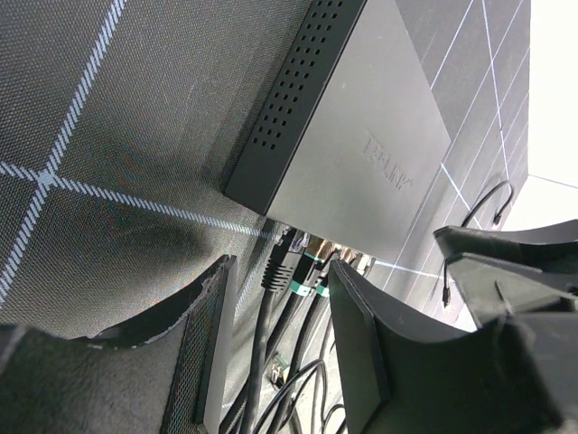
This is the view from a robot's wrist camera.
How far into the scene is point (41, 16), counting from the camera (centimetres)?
About 8.3 cm.

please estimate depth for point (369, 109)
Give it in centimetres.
Its depth is about 15.6 cm.

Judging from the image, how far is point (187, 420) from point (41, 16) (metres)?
I'd say 0.098 m.

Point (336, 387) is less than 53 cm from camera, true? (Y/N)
Y

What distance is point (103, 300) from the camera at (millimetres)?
Around 123 mm.

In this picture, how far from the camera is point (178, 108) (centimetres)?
Estimated at 11.7 cm.

